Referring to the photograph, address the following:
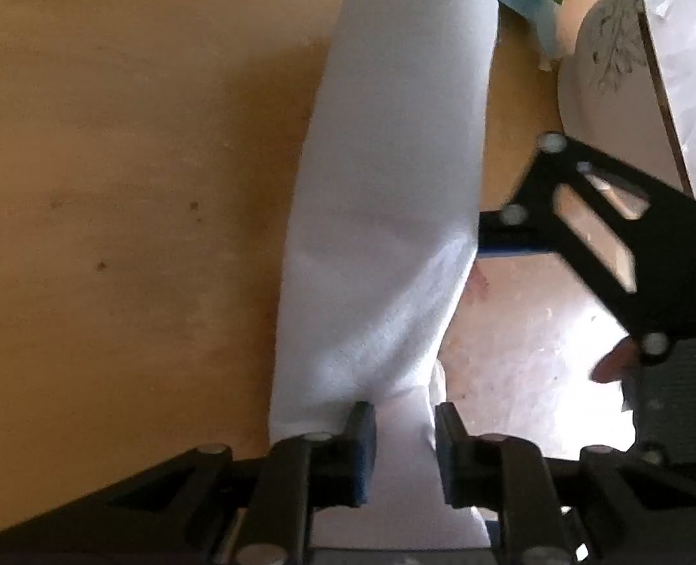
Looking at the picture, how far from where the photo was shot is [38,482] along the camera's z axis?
11.4cm

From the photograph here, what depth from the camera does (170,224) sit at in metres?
0.146

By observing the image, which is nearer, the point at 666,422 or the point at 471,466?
the point at 471,466

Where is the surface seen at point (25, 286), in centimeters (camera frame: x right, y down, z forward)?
(-9.1, 0.0, 11.7)

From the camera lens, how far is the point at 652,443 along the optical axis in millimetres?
132

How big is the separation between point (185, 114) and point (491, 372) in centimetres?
18.9

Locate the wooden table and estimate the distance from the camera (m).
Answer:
[79, 153], 0.128 m

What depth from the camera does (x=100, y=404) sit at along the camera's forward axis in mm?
129

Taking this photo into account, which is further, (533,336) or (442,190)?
(533,336)

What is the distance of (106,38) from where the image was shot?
0.428 ft

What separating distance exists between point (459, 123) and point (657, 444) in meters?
0.122

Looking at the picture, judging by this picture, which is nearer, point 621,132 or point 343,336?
point 343,336

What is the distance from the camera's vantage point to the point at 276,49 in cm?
17.1

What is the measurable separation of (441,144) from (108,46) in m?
0.111

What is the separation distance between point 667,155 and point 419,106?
176 mm

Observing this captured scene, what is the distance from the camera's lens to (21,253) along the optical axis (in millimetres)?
117

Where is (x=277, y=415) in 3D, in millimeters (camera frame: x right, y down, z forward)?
(-23, 42, 151)

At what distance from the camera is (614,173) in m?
0.147
